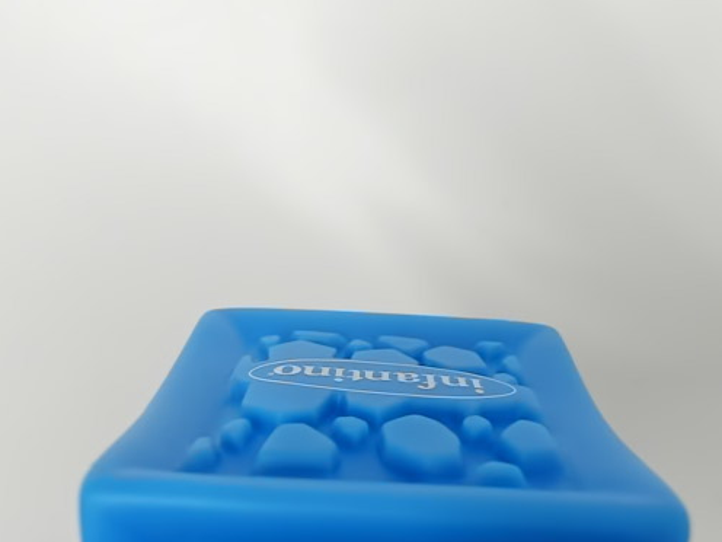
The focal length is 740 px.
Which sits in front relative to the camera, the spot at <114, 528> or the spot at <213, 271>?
The spot at <114, 528>.
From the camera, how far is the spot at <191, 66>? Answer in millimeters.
~221 mm.
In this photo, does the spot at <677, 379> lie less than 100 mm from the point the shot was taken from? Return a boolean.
False
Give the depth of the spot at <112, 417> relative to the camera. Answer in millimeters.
~248 mm.
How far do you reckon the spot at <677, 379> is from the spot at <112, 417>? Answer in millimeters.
~190 mm.
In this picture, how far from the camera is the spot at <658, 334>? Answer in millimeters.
~241 mm.
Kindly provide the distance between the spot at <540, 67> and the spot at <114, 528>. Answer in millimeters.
~189 mm.
